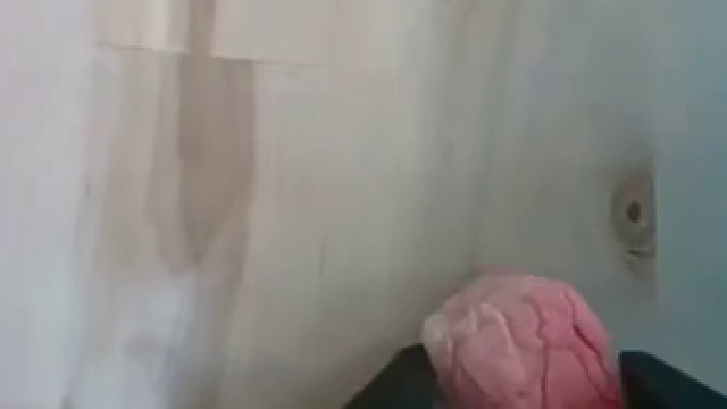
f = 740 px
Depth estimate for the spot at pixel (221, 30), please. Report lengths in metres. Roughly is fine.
It's roughly 0.12 metres from the lens.
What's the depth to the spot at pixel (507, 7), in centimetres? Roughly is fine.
It's 12 centimetres away.
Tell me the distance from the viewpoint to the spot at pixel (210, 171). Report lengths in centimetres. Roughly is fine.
11 centimetres.
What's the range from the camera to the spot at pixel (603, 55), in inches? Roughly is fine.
Its depth is about 5 inches.
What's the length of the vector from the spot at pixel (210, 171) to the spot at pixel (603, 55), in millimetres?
I get 65 millimetres.
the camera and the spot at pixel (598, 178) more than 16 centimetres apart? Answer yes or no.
No
